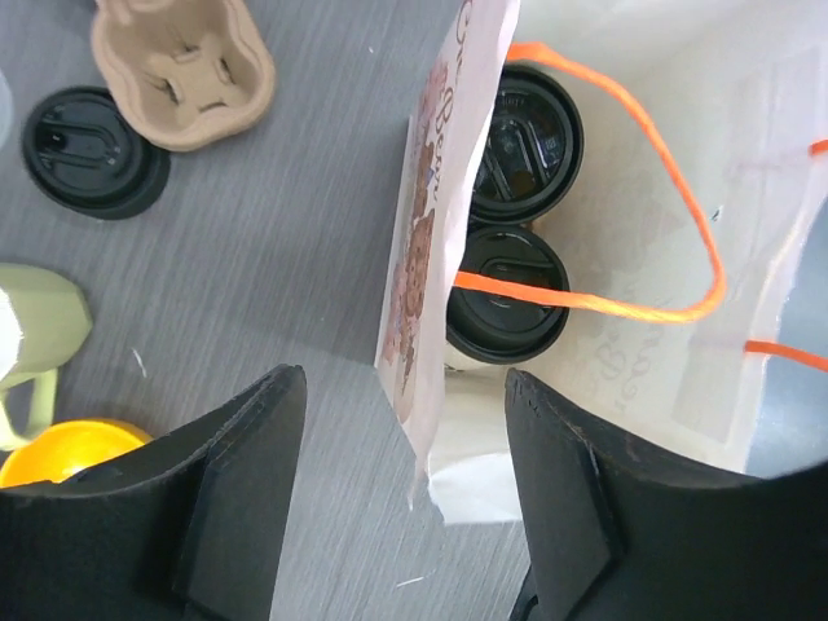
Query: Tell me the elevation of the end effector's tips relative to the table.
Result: Roughly 27.5 centimetres.
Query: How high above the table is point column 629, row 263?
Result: Roughly 15.3 centimetres.
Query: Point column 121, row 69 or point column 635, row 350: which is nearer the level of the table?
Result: Point column 121, row 69.
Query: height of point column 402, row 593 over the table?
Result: Roughly 0.0 centimetres.
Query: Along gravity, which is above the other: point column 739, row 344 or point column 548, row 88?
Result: Point column 739, row 344.
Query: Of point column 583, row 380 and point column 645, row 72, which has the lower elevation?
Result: Point column 583, row 380.
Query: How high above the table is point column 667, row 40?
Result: Roughly 20.0 centimetres.
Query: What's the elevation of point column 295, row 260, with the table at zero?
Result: Roughly 0.0 centimetres.
